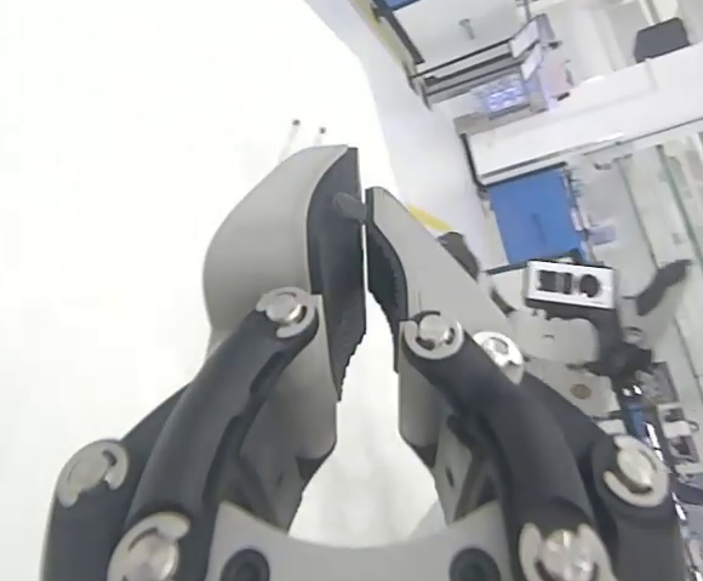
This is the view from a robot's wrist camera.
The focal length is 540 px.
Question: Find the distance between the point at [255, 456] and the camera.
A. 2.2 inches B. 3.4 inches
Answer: B

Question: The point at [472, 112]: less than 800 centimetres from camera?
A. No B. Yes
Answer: B

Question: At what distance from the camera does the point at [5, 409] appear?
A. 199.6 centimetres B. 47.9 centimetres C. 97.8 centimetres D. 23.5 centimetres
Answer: D

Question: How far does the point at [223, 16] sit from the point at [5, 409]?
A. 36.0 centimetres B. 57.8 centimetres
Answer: A

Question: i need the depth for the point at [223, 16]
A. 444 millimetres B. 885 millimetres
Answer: A

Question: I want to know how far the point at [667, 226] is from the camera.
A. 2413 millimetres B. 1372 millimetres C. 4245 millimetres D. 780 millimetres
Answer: C

